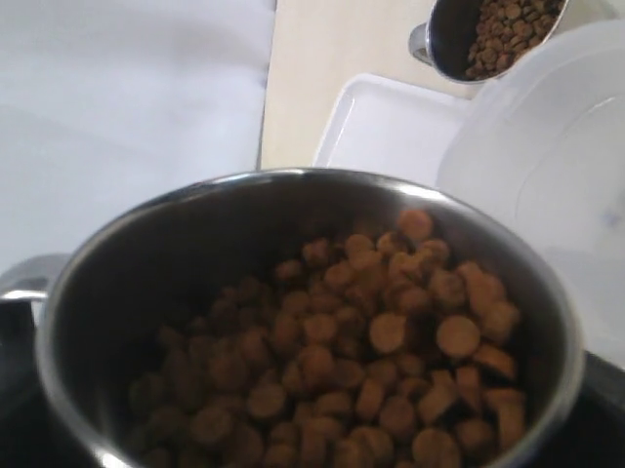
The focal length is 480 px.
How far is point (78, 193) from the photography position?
45.1 cm

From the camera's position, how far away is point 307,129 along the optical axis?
500 mm

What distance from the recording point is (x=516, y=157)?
0.159 meters

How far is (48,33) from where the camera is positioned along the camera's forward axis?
0.441m

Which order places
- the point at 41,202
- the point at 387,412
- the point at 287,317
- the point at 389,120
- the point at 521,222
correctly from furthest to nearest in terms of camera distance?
the point at 41,202 > the point at 389,120 > the point at 521,222 > the point at 287,317 > the point at 387,412

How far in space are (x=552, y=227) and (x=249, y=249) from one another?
11.4 centimetres

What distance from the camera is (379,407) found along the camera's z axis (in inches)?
2.55

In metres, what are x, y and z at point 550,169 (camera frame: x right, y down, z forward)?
(0.083, -0.015, 0.167)

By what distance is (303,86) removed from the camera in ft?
1.697

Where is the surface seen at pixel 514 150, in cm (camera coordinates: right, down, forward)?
(6.6, -2.0, 15.7)

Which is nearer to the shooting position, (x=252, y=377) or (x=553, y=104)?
(x=252, y=377)

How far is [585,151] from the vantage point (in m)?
0.164

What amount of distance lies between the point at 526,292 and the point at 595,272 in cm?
12.5

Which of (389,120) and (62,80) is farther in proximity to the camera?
(62,80)

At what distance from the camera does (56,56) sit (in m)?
0.445

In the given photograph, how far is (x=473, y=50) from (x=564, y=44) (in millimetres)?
176

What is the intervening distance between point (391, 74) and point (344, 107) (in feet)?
0.178

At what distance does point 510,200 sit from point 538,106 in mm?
34

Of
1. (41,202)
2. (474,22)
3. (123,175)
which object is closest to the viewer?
(474,22)

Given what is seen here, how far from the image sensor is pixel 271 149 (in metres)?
0.550

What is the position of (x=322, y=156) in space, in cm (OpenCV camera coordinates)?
(1.2, -5.3, 45.7)

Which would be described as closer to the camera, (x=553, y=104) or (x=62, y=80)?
(x=553, y=104)

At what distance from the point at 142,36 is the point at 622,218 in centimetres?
45.8
